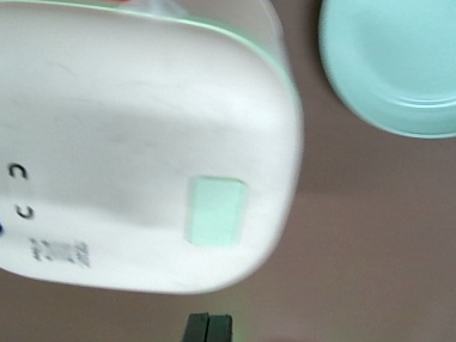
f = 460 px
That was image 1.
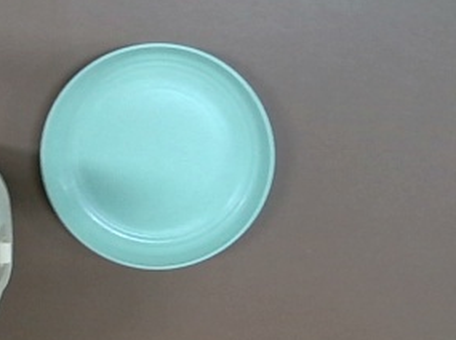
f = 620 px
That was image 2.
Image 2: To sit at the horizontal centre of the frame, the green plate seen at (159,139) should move right.
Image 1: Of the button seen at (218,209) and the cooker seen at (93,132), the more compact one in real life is the button.
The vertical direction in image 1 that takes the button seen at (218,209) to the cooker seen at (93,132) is up.
